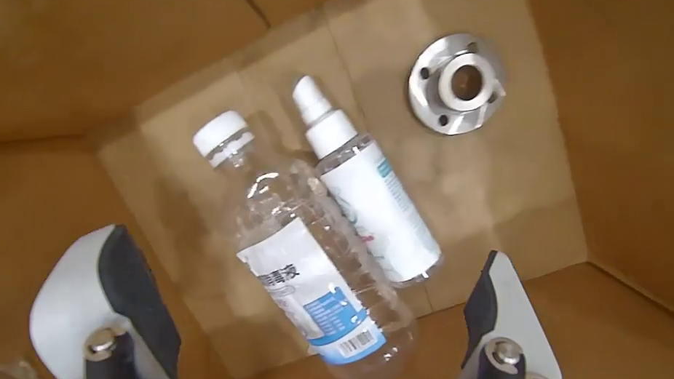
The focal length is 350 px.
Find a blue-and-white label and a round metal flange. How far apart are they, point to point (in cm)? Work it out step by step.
Blue-and-white label: pixel (288, 262), depth ≈ 18.7 cm
Round metal flange: pixel (457, 78), depth ≈ 19.3 cm
Difference across the image ≈ 13.9 cm
Depth difference = 19.3 - 18.7 = 0.6 cm
Straight-line distance = √(difference across the image² + depth difference²) = √(13.9² + 0.6²) = 13.9 cm
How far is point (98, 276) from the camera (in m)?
0.085
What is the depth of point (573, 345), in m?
0.184
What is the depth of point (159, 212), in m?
0.250
